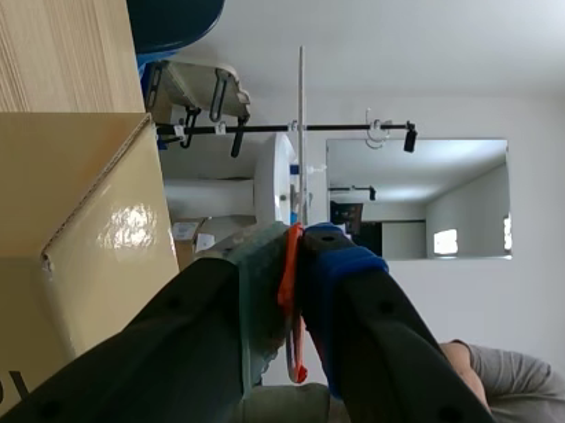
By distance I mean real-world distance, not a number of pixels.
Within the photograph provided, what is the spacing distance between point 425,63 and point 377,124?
1.480 ft

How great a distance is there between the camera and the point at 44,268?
143mm

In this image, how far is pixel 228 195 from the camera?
2408 millimetres

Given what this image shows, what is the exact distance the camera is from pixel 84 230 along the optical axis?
163 mm

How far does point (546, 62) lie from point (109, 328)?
227.2cm

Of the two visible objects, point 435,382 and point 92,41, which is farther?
point 92,41

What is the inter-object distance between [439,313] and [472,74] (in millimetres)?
1079

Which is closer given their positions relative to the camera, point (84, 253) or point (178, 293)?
point (178, 293)

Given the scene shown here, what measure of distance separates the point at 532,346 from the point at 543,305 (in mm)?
197

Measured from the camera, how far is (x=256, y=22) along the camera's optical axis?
186.6 cm

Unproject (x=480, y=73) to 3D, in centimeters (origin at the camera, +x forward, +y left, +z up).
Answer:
(219.3, -83.0, 58.2)

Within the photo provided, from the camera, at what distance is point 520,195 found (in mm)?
2407

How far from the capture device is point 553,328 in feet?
7.66

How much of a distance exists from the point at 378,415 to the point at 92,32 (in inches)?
16.21

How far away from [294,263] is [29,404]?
65 millimetres

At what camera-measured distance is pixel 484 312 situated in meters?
2.39

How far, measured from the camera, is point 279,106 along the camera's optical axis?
2530mm

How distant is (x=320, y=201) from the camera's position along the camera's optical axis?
258.5 centimetres

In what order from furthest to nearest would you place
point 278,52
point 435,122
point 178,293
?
point 435,122, point 278,52, point 178,293

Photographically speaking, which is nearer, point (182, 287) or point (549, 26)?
point (182, 287)

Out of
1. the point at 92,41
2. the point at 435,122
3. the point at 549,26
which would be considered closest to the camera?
the point at 92,41

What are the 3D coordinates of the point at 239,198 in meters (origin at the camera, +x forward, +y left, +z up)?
(2.414, 0.182, 0.056)

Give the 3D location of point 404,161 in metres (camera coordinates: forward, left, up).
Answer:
(2.708, -0.625, 0.256)
